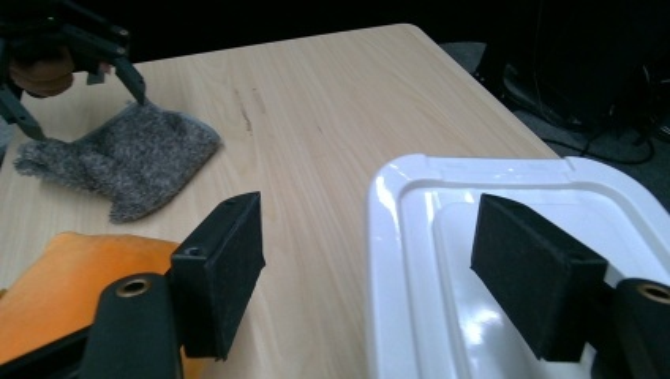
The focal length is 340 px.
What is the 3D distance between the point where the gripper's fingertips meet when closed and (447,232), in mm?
86

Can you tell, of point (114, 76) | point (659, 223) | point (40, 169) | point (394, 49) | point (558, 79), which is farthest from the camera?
point (558, 79)

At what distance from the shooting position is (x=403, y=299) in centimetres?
15.2

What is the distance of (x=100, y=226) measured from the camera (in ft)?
1.07

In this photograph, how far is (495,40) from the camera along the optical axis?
1463 mm

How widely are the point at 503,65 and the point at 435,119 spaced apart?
4.310 ft

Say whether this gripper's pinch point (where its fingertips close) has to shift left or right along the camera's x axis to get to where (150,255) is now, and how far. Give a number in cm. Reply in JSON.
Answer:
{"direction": "left", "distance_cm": 12.4}

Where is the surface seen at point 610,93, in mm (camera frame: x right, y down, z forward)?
(1076, -372, 1328)

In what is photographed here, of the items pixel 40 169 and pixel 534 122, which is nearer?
pixel 40 169

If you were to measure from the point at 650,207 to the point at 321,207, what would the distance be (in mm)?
247

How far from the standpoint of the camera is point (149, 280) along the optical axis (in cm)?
6.4

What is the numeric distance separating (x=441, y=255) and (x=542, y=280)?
0.335 ft

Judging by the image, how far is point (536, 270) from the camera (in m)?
0.07

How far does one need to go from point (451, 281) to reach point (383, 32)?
536 mm

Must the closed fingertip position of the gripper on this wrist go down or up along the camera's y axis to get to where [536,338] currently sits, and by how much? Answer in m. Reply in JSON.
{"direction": "down", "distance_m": 0.026}

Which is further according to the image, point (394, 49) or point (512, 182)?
point (394, 49)

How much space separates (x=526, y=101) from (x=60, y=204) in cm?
169.4

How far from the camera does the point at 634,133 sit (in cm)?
150.3

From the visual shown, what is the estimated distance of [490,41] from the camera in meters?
1.49

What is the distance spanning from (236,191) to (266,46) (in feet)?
0.98

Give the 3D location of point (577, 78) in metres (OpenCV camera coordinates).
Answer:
(0.978, -0.448, 1.373)

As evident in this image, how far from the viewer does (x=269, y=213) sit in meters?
0.34

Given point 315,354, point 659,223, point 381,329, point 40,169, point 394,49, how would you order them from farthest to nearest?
point 394,49 > point 40,169 > point 315,354 > point 659,223 > point 381,329

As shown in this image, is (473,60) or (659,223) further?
(473,60)

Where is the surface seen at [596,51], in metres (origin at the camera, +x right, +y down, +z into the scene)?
(0.986, -0.520, 1.283)

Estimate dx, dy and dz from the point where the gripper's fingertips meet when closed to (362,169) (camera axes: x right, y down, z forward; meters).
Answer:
(0.022, -0.028, 0.273)

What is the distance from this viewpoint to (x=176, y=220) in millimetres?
334
